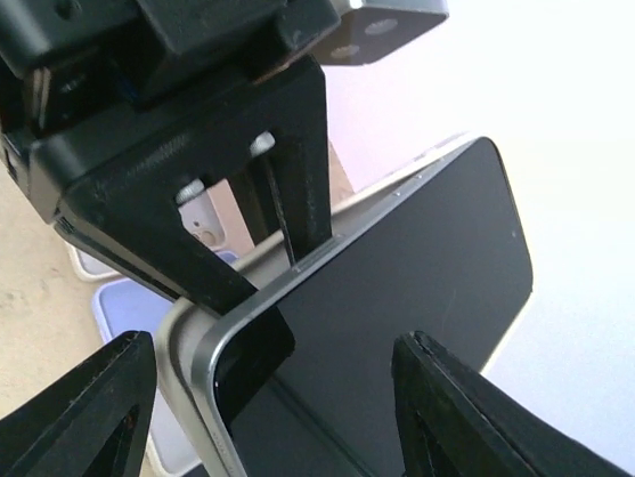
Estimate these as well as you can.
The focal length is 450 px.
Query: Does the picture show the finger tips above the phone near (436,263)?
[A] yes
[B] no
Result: B
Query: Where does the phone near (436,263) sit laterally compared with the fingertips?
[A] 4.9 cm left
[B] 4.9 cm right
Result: B
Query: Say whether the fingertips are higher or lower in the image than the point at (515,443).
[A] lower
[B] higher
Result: B
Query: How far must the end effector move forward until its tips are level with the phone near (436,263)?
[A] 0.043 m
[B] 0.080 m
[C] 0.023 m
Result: A
